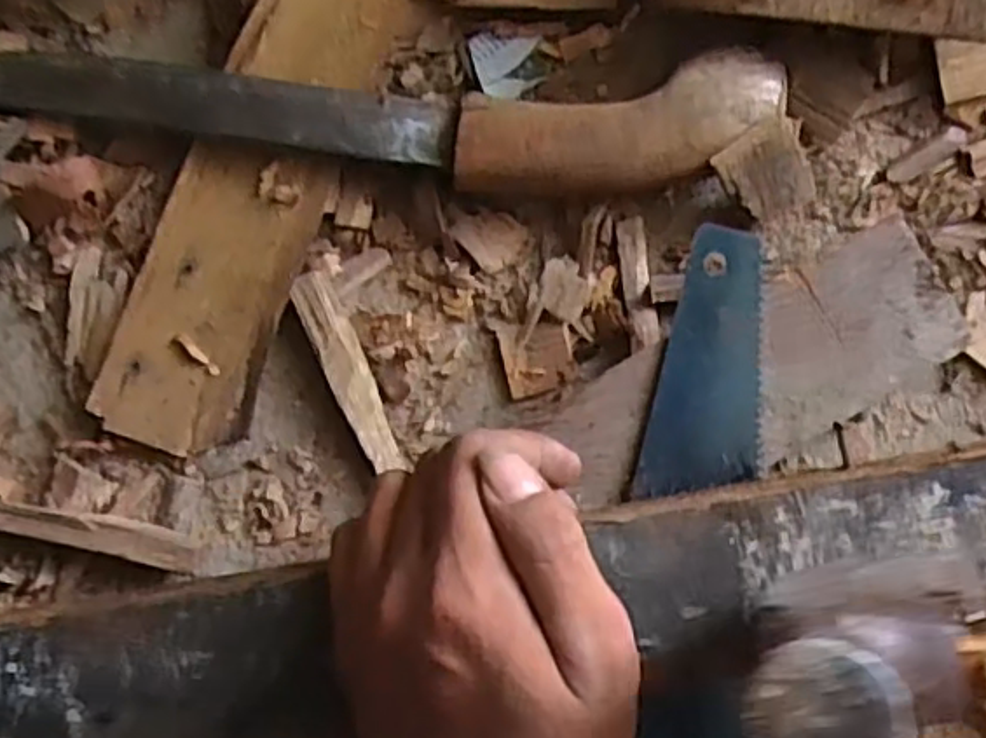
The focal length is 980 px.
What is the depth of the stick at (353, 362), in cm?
41.0
